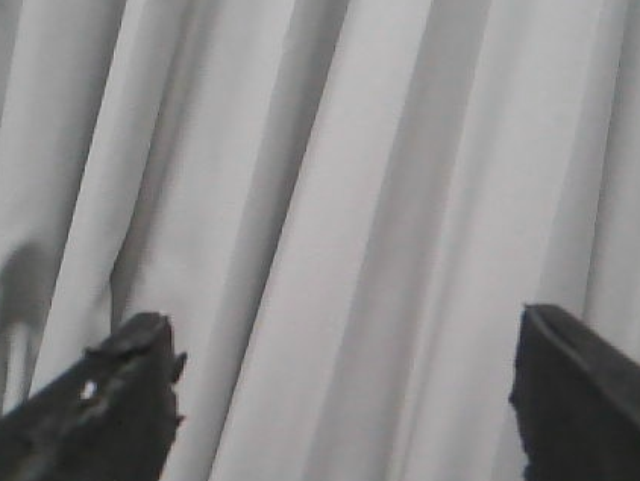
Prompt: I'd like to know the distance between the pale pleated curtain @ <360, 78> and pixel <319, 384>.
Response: Approximately 27.8 centimeters.

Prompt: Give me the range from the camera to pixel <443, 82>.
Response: Estimated at 69.9 centimeters.

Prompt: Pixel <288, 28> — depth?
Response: Its depth is about 64.9 centimeters.

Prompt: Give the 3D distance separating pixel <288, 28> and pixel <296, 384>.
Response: Just about 31.8 centimeters.

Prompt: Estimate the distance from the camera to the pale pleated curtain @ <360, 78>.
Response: About 66.6 centimeters from the camera.

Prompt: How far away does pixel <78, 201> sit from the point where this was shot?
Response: 66.8 centimeters from the camera.

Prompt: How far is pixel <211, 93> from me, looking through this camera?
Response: Its depth is about 68.5 centimeters.

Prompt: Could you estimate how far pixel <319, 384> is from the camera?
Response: About 68.2 centimeters.

